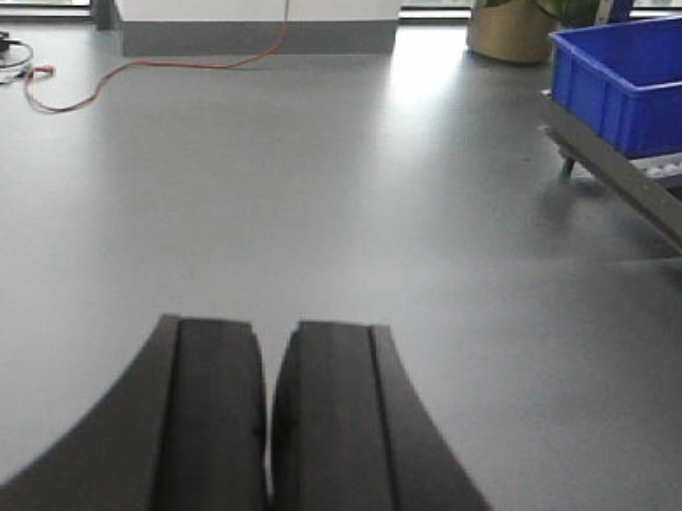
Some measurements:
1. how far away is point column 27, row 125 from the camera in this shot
2.190 meters
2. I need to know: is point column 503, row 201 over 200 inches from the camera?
no
